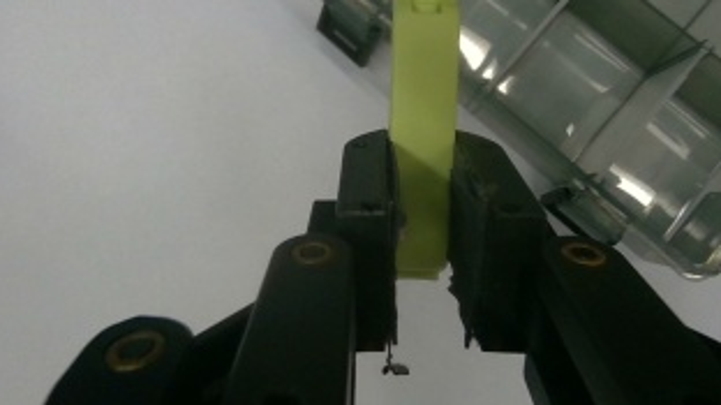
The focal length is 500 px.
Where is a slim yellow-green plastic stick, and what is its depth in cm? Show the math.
Pixel: (426, 3)
Endpoints: (392, 116), (454, 118)
Size in the image = sqrt((454 - 392)**2 + (118 - 116)**2) = 62 px
True size ~ 1.0 cm
Depth = focal length * true size / size in the image = 500 * 1.0 / 62 = 8.1 cm
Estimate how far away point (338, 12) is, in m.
0.20
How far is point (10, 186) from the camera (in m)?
0.22
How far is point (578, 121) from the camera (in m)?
0.21
